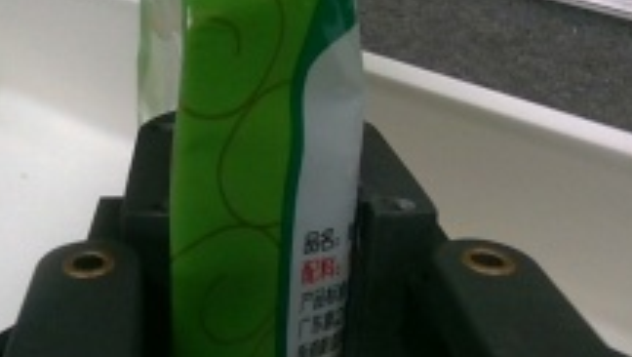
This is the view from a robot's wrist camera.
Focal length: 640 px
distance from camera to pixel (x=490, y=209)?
Maybe 171 millimetres.
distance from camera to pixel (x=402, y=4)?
Maybe 1094 millimetres.
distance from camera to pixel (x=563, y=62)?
Maybe 1036 millimetres.
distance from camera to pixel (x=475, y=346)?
Maybe 67 millimetres.
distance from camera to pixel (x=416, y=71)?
Maybe 145 millimetres.
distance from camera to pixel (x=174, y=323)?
Maybe 75 millimetres.
